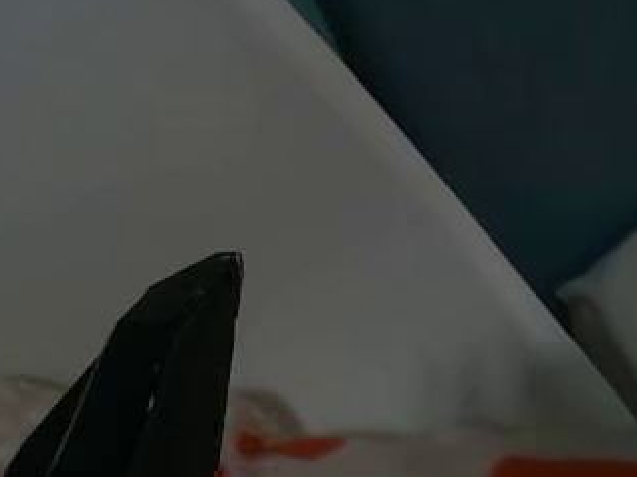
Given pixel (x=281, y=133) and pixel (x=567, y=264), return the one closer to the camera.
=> Pixel (x=281, y=133).
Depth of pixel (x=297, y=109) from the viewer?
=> About 374 mm.
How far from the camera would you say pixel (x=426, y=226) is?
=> About 413 mm.
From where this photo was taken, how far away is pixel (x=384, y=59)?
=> About 399 mm.
